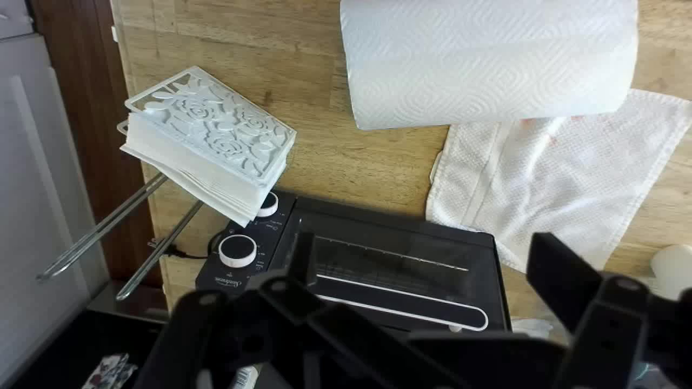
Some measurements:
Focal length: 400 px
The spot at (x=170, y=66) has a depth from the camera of 53.7cm.
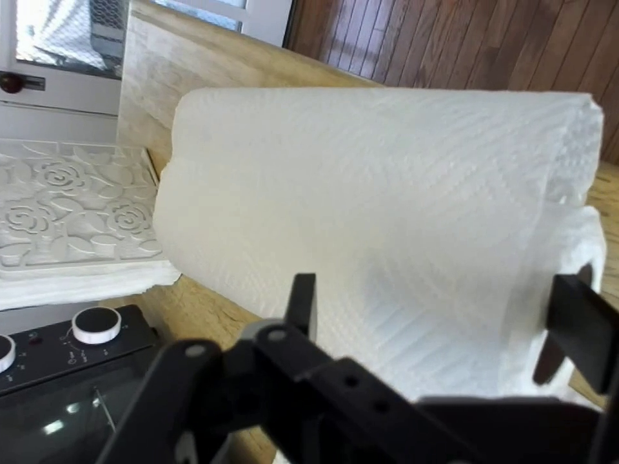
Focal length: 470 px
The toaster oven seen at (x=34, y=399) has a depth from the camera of 42.6cm.
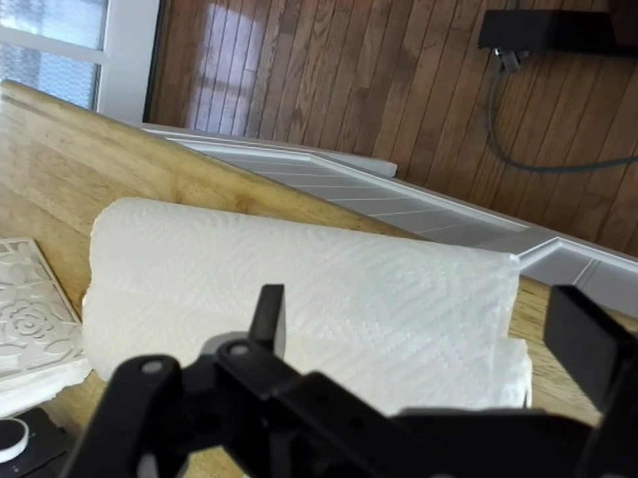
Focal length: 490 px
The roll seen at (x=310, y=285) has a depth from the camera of 24.9cm.
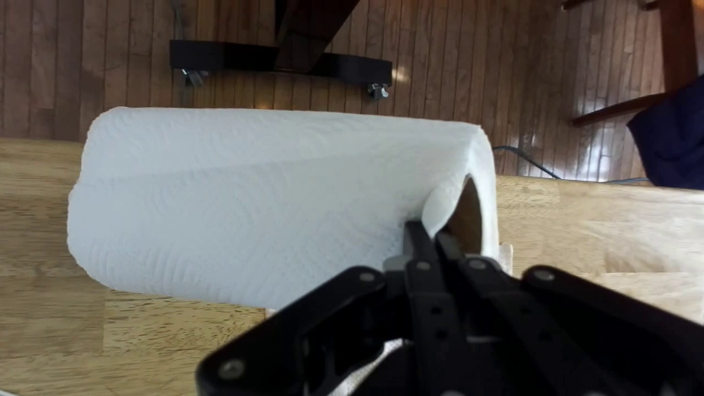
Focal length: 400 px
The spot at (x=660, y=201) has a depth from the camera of 50.0cm.
